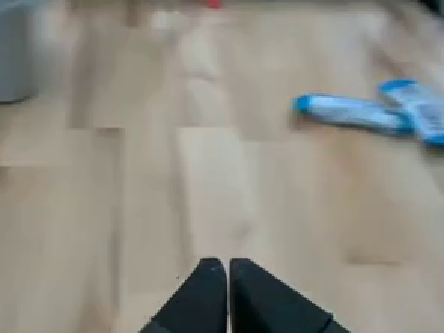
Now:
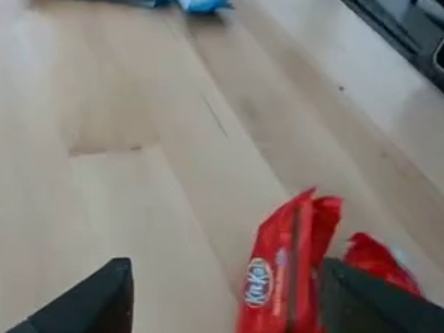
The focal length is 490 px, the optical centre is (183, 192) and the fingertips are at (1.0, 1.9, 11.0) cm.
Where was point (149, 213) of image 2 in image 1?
[415, 324]
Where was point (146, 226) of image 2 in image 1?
out of view
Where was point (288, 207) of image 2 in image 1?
out of view
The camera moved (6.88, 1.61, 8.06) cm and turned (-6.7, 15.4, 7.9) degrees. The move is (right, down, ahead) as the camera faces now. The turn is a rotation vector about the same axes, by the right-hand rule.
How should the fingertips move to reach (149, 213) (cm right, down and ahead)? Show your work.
In image 1: (415, 324)
Lens distortion: small
Without the rotation = (415, 324) rotated by (6.7, -15.4, -7.9) degrees = (276, 235)
Shift in x = 276 − 149 = 127 px
Pixels from centre = 276 − 183 = 93 px
Depth = (focal length × move right − pixels from centre × move ahead) / shift = (490 × 6.88 − 93 × 8.06) / 127 = (3371.2 − 749.58) / 127 = 2621.62 / 127 = 20.6 cm
Right of the camera = (x − centre x) × depth / focal length = (149 − 183) × 20.6 / 490 = -1.4 cm
Down from the camera = (y − centre y) × depth / focal length = (213 − 192) × 20.6 / 490 = 0.9 cm
From the fingertips = (right, down, depth) − fingertips = (-1.4, 0.9, 20.6) − (1.0, 1.9, 11.0) = (-2.4, -1.0, 9.6) cm
Between the fingers? no
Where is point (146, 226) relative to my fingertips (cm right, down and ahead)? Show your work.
In image 1: out of view, so can't triangulate
Estimated depth ≈ 19.8 cm
Right of the camera = (x − centre x) × depth / focal length = (146 − 183) × 19.8 / 490 = -1.5 cm
Down from the camera = (y − centre y) × depth / focal length = (226 − 192) × 19.8 / 490 = 1.4 cm
From the fingertips = (right, down, depth) − fingertips = (-1.5, 1.4, 19.8) − (1.0, 1.9, 11.0) = (-2.5, -0.5, 8.8) cm
Between the fingers? no
